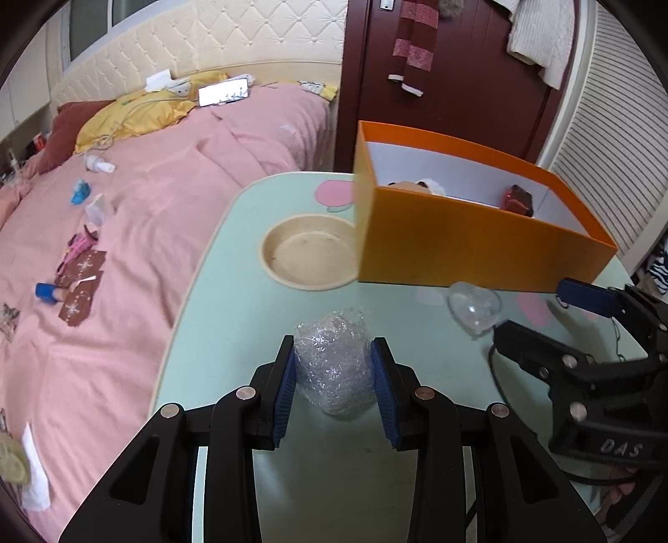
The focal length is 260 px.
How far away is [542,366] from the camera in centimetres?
7.7

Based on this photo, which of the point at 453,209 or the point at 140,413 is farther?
the point at 140,413

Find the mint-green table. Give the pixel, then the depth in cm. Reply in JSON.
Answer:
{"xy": [234, 293], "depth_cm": 15.1}

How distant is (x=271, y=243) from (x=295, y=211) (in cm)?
3.9

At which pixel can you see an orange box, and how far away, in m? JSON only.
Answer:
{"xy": [459, 238], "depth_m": 0.125}

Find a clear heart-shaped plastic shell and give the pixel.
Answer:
(474, 310)

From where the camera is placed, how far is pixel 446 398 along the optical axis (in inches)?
2.79

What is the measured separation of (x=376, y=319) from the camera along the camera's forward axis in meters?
0.144

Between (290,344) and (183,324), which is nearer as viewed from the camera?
(290,344)

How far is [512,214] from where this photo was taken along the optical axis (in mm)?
108

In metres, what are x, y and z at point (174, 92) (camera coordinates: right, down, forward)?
(-0.441, -0.524, 0.474)

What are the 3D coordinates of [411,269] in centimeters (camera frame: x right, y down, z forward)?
(4.7, -0.6, 14.8)

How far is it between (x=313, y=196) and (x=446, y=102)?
2.579 feet

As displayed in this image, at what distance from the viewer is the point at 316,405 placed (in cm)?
10.7

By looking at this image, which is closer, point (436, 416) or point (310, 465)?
point (436, 416)

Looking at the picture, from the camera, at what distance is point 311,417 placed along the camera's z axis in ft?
0.351

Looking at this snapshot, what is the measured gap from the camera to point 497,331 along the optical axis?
110mm

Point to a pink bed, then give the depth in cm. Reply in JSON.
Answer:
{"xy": [125, 233], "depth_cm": 24.4}

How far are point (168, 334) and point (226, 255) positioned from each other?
0.304ft

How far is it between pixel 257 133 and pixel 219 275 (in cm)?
36.1

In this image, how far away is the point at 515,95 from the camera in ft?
1.778

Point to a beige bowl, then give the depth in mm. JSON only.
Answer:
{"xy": [308, 255], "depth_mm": 192}
